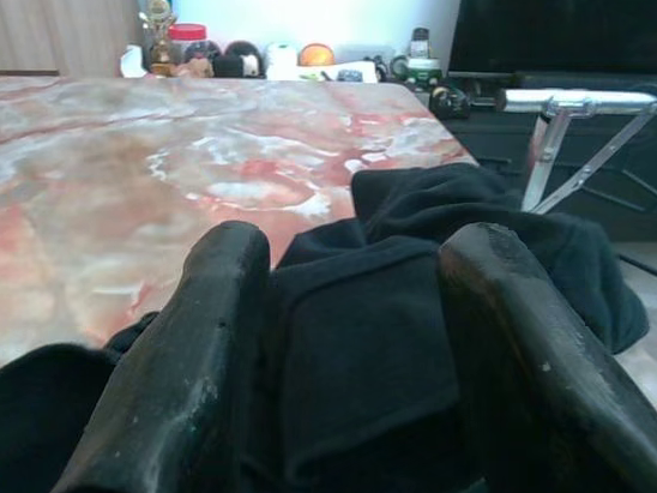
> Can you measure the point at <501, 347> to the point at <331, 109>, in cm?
58.5cm
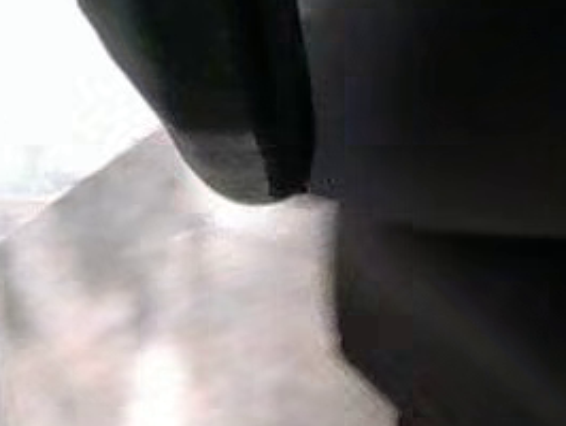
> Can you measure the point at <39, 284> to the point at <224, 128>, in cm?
58.5cm
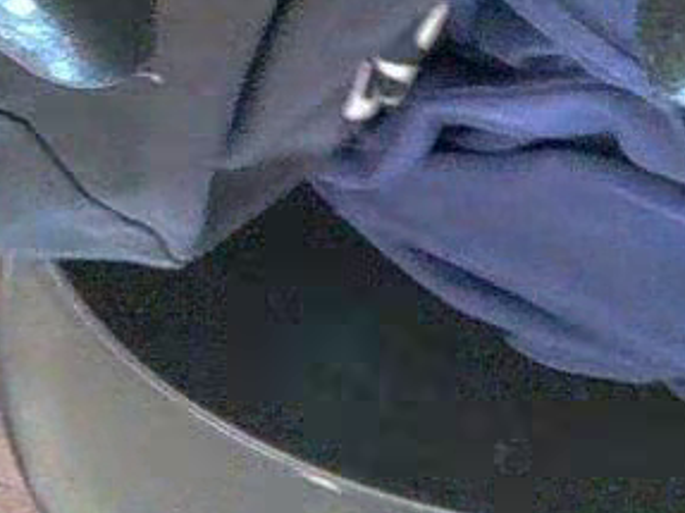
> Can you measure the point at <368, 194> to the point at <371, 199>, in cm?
0.4cm
